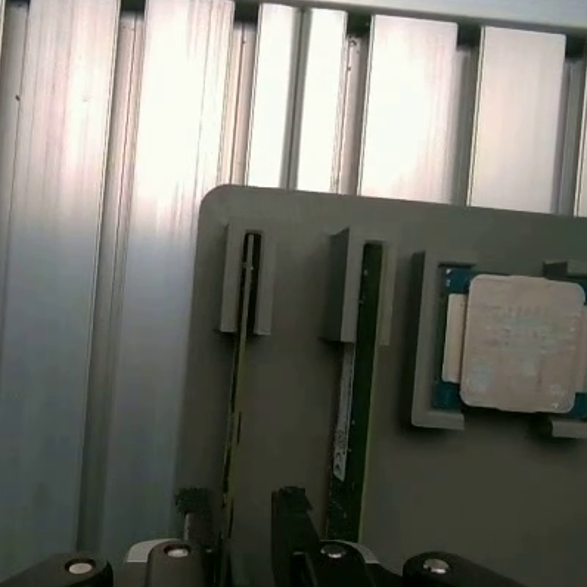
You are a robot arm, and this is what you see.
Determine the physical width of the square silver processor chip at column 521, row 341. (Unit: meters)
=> 0.038
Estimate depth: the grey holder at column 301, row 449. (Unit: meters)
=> 0.196
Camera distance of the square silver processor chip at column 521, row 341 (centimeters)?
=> 18.5
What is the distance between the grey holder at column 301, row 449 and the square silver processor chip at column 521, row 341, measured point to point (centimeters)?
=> 7.9
